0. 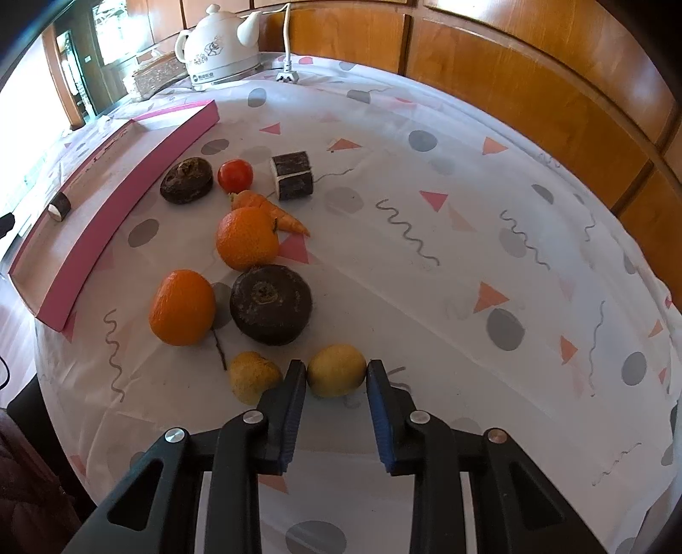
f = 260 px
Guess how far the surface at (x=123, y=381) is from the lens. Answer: Roughly 11.7 centimeters
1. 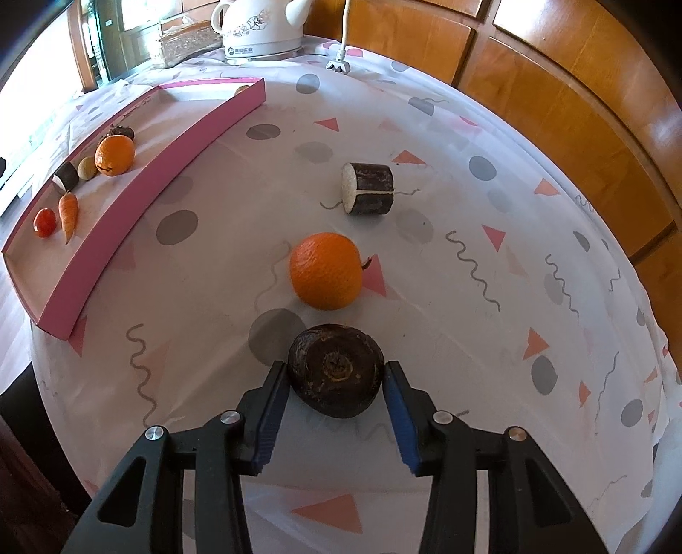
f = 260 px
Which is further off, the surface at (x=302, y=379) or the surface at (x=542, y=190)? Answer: The surface at (x=542, y=190)
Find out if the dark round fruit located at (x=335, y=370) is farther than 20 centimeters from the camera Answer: No
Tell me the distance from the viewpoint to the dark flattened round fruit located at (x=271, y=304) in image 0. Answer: Roughly 12.6 centimeters
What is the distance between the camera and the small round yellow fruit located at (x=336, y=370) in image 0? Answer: Roughly 11.1 centimeters
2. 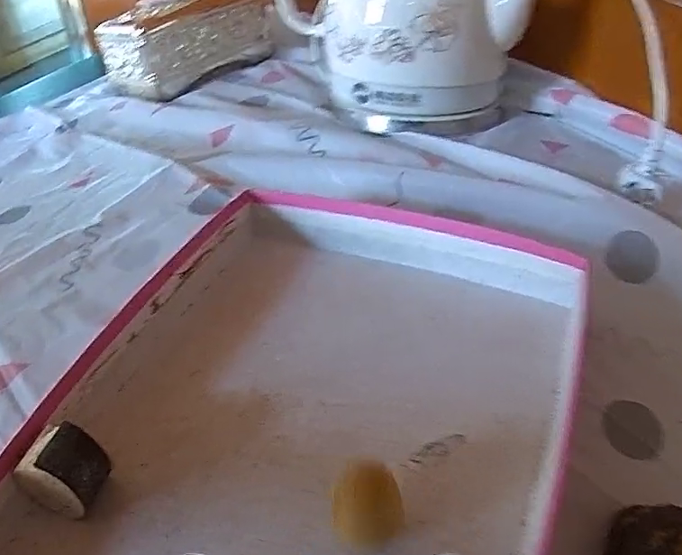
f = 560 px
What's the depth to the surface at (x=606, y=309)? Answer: Roughly 26.3 centimeters
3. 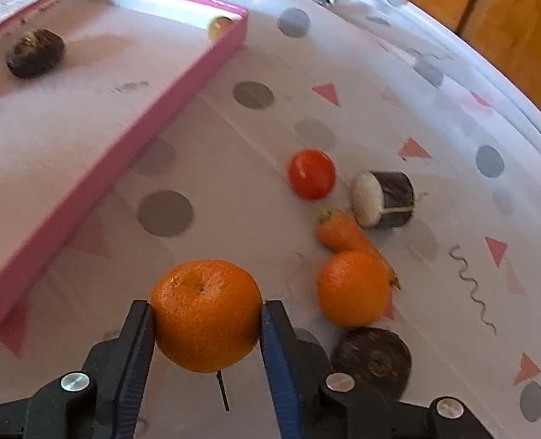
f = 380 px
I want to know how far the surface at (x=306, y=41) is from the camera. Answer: Roughly 32.1 centimeters
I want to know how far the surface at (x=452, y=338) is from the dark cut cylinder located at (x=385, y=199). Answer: Roughly 9.7 centimeters
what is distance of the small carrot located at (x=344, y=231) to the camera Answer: Roughly 20.5 centimeters
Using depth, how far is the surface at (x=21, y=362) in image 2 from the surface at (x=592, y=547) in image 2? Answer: Roughly 27.9 centimeters
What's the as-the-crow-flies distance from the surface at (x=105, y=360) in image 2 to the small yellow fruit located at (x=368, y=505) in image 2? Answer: Roughly 13.1 centimeters
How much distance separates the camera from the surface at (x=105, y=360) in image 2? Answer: Roughly 22.3 centimeters
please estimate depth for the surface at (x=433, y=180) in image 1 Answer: Roughly 20.0 centimeters
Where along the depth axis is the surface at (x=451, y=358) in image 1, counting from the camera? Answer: Roughly 13.9 centimeters
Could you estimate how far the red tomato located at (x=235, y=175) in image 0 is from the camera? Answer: Roughly 17.3 centimeters
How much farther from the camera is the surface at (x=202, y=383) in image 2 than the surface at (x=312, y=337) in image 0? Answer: 9.0 centimeters
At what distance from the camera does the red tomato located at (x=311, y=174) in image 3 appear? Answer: Roughly 21.8 centimeters
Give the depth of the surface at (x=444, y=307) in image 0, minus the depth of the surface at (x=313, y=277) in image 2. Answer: -13.1 centimeters
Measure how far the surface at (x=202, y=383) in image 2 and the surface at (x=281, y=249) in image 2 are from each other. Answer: Roughly 9.9 centimeters
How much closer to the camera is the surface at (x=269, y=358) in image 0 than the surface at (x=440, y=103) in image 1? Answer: 12.1 centimeters
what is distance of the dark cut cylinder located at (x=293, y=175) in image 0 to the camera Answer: Roughly 16.2 centimeters
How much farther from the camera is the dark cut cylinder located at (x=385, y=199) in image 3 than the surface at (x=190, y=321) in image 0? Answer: 9.4 centimeters
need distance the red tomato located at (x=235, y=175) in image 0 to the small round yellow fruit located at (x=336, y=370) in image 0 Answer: Roughly 15.8 centimeters
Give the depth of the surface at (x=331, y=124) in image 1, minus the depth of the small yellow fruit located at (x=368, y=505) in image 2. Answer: 5.0 centimeters
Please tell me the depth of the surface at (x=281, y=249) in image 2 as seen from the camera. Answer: Roughly 30.4 centimeters
